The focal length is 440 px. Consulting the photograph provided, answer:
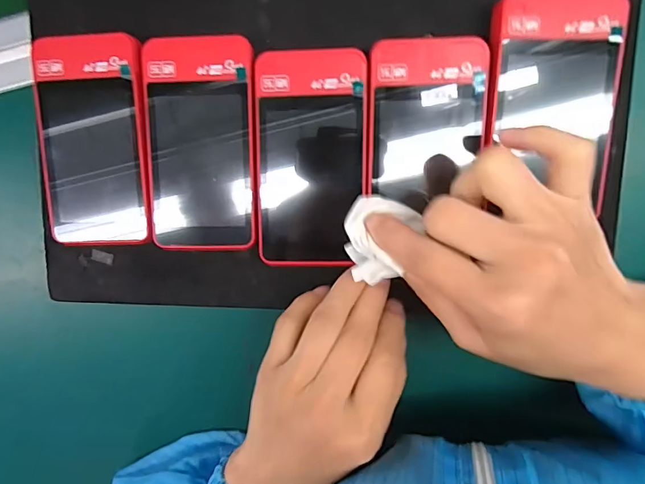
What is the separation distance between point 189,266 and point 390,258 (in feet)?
0.417

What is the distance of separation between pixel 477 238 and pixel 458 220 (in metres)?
0.012

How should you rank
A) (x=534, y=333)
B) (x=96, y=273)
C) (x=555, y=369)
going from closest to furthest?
(x=534, y=333)
(x=555, y=369)
(x=96, y=273)

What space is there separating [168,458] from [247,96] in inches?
9.46

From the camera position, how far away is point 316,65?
239 millimetres

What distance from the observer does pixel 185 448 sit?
0.950ft

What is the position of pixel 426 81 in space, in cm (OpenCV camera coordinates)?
(5.5, -8.6, 24.2)

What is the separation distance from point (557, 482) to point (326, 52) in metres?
0.230

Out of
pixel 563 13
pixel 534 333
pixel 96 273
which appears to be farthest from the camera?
pixel 96 273

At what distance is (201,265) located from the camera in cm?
27.4

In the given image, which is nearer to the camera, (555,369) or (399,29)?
(555,369)

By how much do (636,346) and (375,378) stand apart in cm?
11.7

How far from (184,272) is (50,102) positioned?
0.125 metres

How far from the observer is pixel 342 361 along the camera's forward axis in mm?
226

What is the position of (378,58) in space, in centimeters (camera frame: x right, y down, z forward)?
(2.9, -9.8, 23.9)

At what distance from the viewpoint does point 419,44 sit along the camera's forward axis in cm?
23.8

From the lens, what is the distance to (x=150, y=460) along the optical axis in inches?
11.32

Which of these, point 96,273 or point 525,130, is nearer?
point 525,130

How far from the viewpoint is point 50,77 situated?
234mm

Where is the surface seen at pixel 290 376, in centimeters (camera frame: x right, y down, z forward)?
(-1.7, 7.0, 22.8)

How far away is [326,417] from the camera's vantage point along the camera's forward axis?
0.715ft

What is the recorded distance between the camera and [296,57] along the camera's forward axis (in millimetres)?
238

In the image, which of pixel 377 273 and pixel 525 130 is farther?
pixel 377 273
